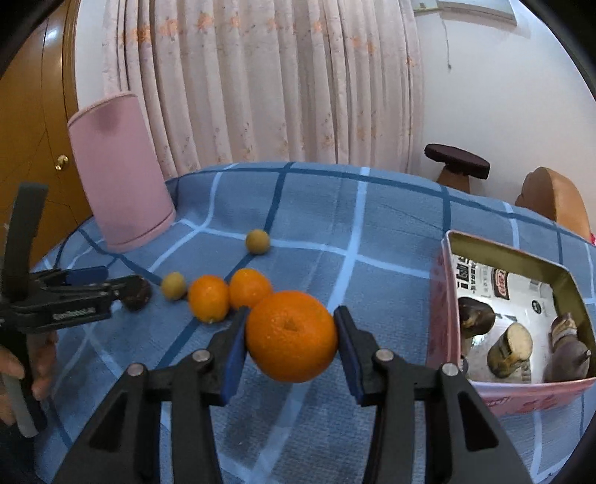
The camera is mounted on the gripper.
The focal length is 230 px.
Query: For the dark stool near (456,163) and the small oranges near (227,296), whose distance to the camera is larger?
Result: The dark stool lies farther out.
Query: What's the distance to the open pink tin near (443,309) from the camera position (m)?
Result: I'd estimate 0.13 metres.
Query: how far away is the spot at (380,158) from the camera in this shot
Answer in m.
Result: Depth: 1.65 metres.
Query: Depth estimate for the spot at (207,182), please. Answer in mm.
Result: 320 millimetres from the camera.
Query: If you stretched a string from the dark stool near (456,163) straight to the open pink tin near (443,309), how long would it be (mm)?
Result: It's about 1858 millimetres.
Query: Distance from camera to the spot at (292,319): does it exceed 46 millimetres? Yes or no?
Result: yes
